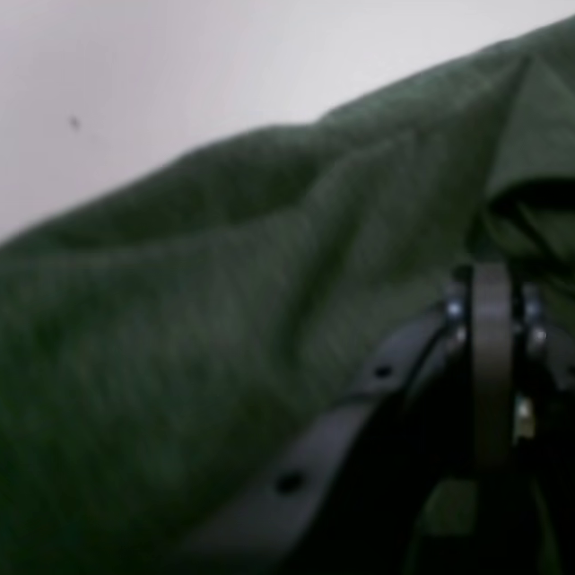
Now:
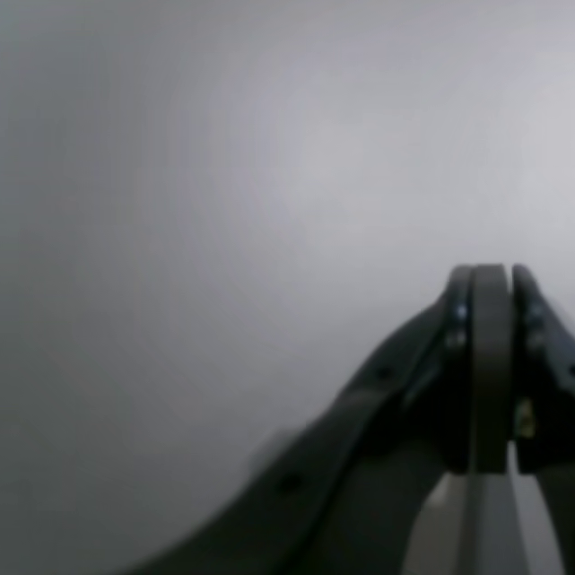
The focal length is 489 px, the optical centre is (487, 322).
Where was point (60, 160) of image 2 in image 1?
out of view
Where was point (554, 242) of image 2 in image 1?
out of view
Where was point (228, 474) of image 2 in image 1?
out of view
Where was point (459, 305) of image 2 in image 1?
on the gripper
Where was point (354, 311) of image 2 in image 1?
out of view
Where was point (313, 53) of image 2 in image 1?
out of view
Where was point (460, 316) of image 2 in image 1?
on the gripper
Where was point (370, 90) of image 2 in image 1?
out of view
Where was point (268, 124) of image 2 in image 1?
out of view
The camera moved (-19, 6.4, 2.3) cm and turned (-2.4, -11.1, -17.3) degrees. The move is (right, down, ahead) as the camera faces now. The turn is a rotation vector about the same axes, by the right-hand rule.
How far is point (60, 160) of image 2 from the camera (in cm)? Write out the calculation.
Match in image 1: out of view, so can't triangulate
Depth by eye ≈ 13.1 cm
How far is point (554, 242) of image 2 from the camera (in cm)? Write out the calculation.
Match in image 1: out of view, so can't triangulate
Depth by eye ≈ 12.7 cm
